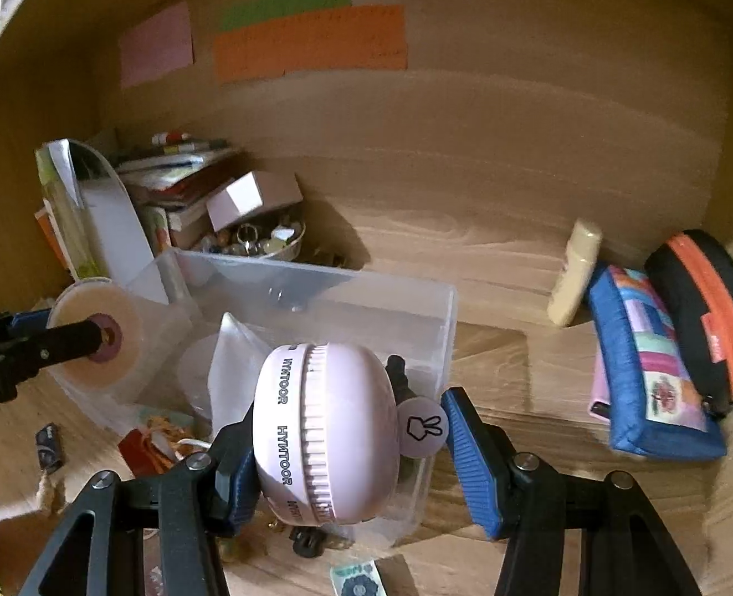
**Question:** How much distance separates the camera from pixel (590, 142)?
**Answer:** It's roughly 22.8 cm from the lens.

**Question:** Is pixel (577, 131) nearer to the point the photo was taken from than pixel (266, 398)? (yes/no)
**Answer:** no

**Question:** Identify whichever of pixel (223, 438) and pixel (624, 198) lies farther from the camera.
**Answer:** Pixel (624, 198) is further.

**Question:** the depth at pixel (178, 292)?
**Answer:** That's 29.5 cm.

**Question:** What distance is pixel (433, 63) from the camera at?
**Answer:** Its depth is about 23.7 cm.

